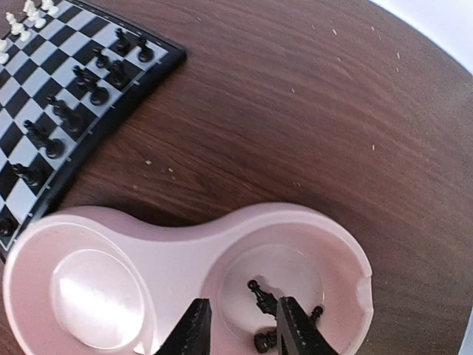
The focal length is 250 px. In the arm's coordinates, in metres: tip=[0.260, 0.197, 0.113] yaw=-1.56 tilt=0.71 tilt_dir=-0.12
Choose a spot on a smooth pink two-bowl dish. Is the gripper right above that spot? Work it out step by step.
Smooth pink two-bowl dish: pixel (99, 280)
Going straight down, the gripper lands at: (230, 280)
Gap right in the image ≈ -0.109 m
Gap up in the image ≈ -0.005 m
Image right, in the arm's axes = (cos(yaw), sin(yaw)) = (cos(-1.56), sin(-1.56)) = (0.011, -1.000)
Image up, in the arm's axes = (-sin(yaw), cos(yaw)) = (1.000, 0.011)
Move = gap right × image right + gap up × image up = -0.109 × (0.011, -1.000) + (-0.005) × (1.000, 0.011) = (-0.006, 0.109) m
Goal = tip + move = (0.260, 0.197) + (-0.006, 0.109) = (0.254, 0.306) m
Length of the move = √((-0.006)² + 0.109²) = 0.109 m
Lined up (within 0.02 m)? 0.109 ≥ 0.02, so no
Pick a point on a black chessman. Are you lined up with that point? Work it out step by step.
Black chessman: pixel (55, 147)
Going straight down, the gripper lands at: (230, 280)
Gap right in the image ≈ -0.161 m
Gap up in the image ≈ 0.106 m
Image right, in the arm's axes = (cos(yaw), sin(yaw)) = (cos(-1.56), sin(-1.56)) = (0.011, -1.000)
Image up, in the arm's axes = (-sin(yaw), cos(yaw)) = (1.000, 0.011)
Move = gap right × image right + gap up × image up = -0.161 × (0.011, -1.000) + 0.106 × (1.000, 0.011) = (0.104, 0.162) m
Goal = tip + move = (0.260, 0.197) + (0.104, 0.162) = (0.364, 0.359) m
Length of the move = √(0.104² + 0.162²) = 0.193 m
Lined up (within 0.02 m)? 0.193 ≥ 0.02, so no
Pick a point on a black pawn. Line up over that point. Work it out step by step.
Black pawn: pixel (145, 55)
Going straight down, the gripper lands at: (230, 280)
Gap right in the image ≈ -0.087 m
Gap up in the image ≈ 0.204 m
Image right, in the arm's axes = (cos(yaw), sin(yaw)) = (cos(-1.56), sin(-1.56)) = (0.011, -1.000)
Image up, in the arm's axes = (-sin(yaw), cos(yaw)) = (1.000, 0.011)
Move = gap right × image right + gap up × image up = -0.087 × (0.011, -1.000) + 0.204 × (1.000, 0.011) = (0.203, 0.089) m
Goal = tip + move = (0.260, 0.197) + (0.203, 0.089) = (0.463, 0.286) m
Length of the move = √(0.203² + 0.089²) = 0.222 m
Lined up before moving (within 0.02 m)? 0.222 ≥ 0.02, so no
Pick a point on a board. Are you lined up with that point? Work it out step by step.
Board: pixel (37, 73)
Going straight down, the gripper lands at: (230, 280)
Gap right in the image ≈ -0.224 m
Gap up in the image ≈ 0.200 m
Image right, in the arm's axes = (cos(yaw), sin(yaw)) = (cos(-1.56), sin(-1.56)) = (0.011, -1.000)
Image up, in the arm's axes = (-sin(yaw), cos(yaw)) = (1.000, 0.011)
Move = gap right × image right + gap up × image up = -0.224 × (0.011, -1.000) + 0.200 × (1.000, 0.011) = (0.198, 0.226) m
Goal = tip + move = (0.260, 0.197) + (0.198, 0.226) = (0.458, 0.423) m
Length of the move = √(0.198² + 0.226²) = 0.300 m
Lined up (within 0.02 m)? 0.300 ≥ 0.02, so no
